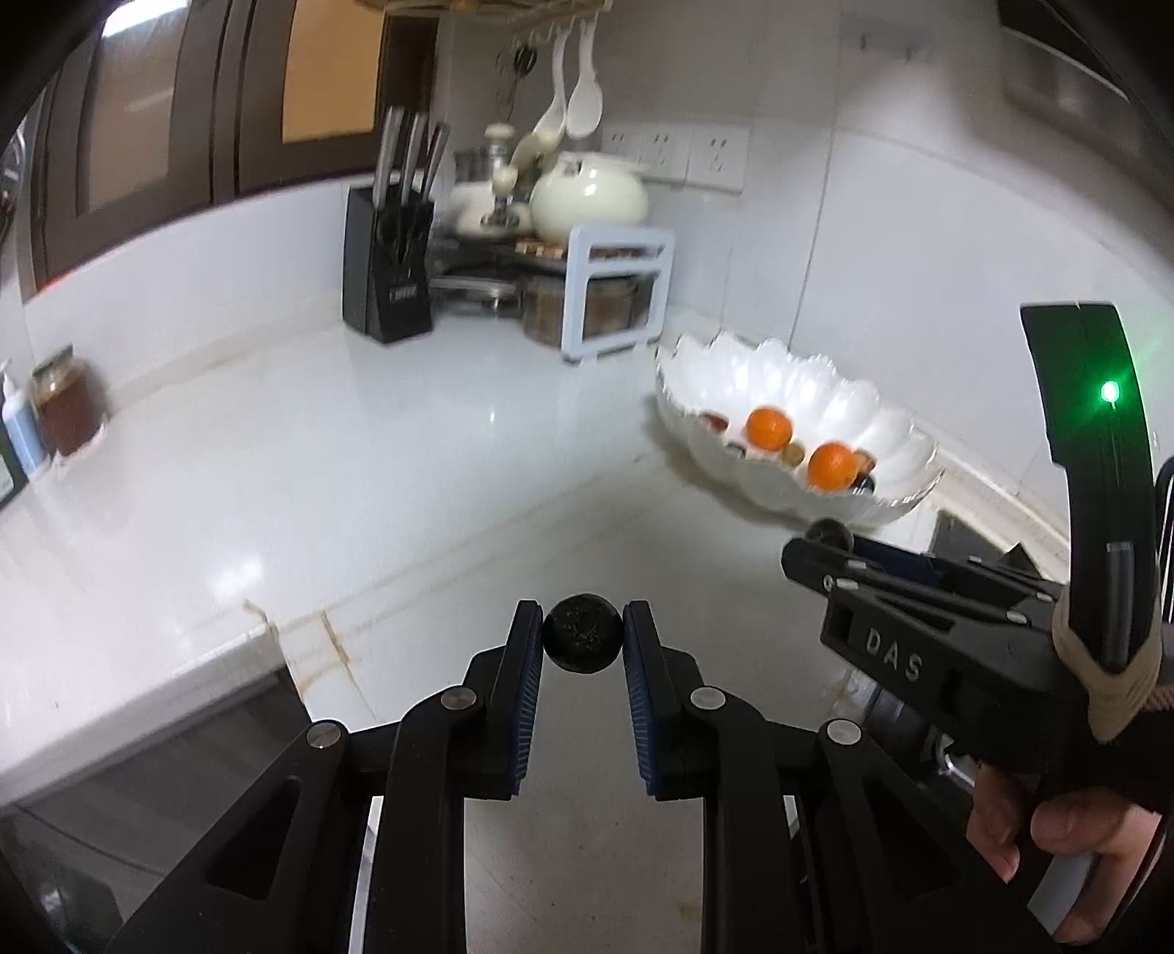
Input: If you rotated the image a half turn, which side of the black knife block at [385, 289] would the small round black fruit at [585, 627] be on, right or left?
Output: left
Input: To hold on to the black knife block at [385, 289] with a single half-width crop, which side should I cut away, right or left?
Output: right
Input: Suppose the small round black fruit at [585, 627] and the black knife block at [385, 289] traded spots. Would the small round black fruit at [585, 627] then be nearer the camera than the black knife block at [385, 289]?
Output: no
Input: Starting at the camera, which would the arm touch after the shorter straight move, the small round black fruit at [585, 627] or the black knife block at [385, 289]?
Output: the small round black fruit
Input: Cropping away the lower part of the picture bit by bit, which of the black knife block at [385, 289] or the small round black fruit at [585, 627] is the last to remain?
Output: the black knife block
